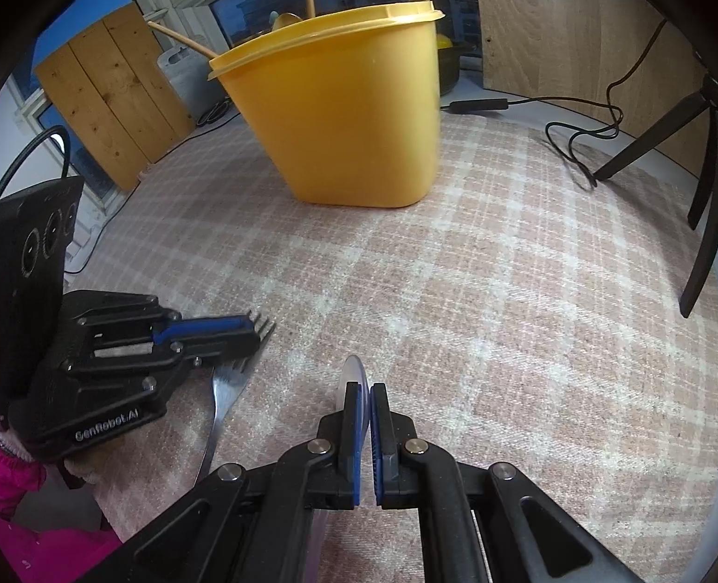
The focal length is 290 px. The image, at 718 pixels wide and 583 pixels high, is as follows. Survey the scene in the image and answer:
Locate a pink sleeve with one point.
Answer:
[4, 479]

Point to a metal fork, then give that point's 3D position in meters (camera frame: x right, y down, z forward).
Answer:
(219, 401), at (-0.088, 0.067, 0.154)

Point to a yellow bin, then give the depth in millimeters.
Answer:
[352, 117], 139 millimeters

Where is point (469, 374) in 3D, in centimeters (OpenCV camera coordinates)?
(5.6, 4.2, 13.3)

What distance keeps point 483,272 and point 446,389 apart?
0.243 feet

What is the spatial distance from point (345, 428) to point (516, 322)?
0.11m

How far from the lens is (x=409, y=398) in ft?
0.44

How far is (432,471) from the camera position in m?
0.06

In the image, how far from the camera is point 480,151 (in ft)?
0.74

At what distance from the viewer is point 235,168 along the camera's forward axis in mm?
309

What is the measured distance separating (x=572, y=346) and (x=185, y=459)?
0.813ft

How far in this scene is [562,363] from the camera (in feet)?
0.40

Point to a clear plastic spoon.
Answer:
[351, 373]

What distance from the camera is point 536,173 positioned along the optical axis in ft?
0.65

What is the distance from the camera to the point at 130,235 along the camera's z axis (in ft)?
1.04

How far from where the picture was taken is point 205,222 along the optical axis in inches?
10.28

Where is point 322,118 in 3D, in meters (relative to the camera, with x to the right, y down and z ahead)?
(-0.021, -0.101, 0.143)

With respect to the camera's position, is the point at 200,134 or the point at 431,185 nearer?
the point at 431,185

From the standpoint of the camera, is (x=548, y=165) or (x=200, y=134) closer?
(x=548, y=165)

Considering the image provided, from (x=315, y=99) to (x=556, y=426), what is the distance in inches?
8.40

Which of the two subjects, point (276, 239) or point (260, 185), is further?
point (260, 185)
